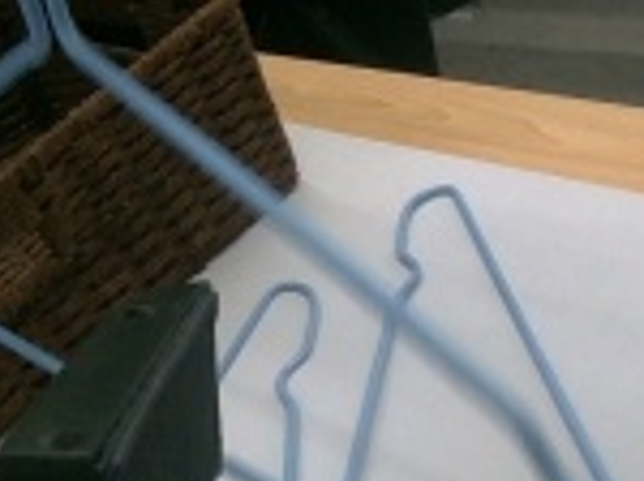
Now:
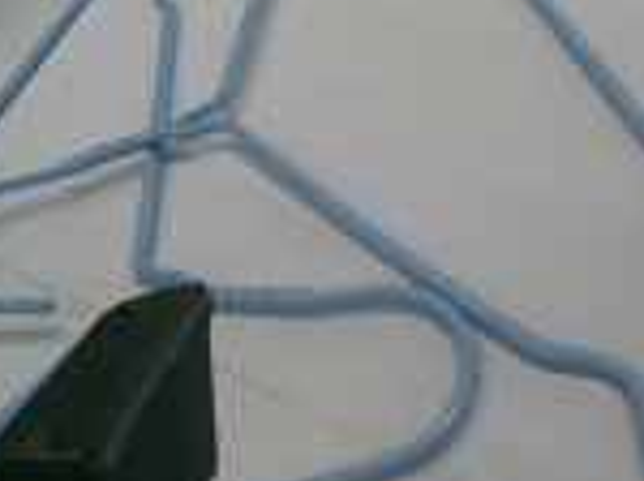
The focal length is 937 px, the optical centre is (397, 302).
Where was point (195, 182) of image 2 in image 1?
out of view
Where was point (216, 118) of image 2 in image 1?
out of view
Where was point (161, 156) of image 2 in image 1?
out of view
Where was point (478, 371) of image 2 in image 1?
out of view
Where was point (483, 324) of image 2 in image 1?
out of view
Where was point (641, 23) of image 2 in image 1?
out of view
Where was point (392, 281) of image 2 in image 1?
out of view
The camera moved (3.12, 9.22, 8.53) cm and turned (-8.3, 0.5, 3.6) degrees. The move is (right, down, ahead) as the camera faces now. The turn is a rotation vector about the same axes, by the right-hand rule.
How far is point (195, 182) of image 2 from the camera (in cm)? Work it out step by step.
Match in image 1: out of view, so can't triangulate
Depth by eye ≈ 26.6 cm
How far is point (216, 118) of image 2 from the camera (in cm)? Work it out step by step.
Match in image 1: out of view, so can't triangulate
Depth by eye ≈ 27.6 cm
